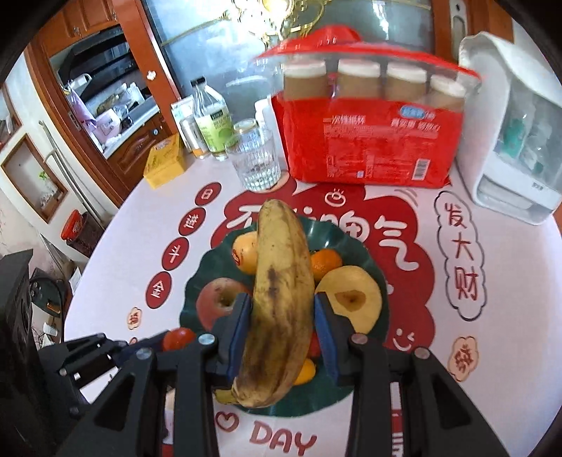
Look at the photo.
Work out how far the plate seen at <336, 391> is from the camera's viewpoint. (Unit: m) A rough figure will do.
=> 0.16 m
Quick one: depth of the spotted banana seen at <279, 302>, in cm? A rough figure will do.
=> 11 cm
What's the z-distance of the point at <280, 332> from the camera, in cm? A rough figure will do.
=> 10 cm
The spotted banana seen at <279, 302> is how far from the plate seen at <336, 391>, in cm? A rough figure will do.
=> 13 cm
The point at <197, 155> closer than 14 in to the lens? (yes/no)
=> no
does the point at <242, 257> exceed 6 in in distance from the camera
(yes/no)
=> yes
